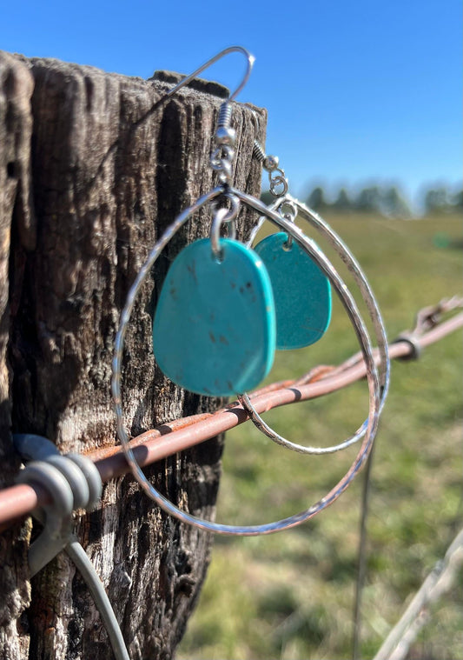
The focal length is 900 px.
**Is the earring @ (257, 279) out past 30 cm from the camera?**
no

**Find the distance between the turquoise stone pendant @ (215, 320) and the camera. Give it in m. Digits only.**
0.116

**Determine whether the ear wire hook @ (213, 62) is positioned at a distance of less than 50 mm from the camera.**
no

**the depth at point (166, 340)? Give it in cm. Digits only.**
11.9

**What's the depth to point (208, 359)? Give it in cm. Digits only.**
11.7

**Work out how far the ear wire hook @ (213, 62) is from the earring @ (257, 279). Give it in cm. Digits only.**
3.4

